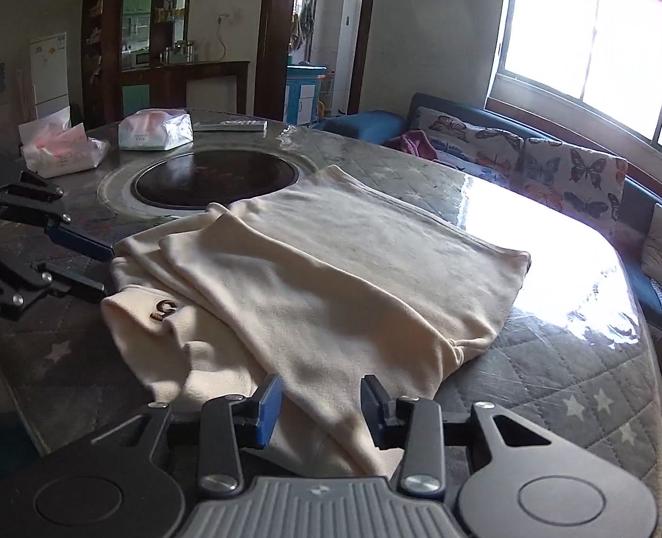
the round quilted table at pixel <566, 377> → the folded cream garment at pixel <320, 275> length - 8.5 inches
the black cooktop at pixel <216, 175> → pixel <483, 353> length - 16.2 inches
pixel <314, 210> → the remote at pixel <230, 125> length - 16.9 inches
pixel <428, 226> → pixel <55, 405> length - 15.3 inches
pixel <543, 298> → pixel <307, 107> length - 145.7 inches
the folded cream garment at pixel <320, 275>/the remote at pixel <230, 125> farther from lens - the remote
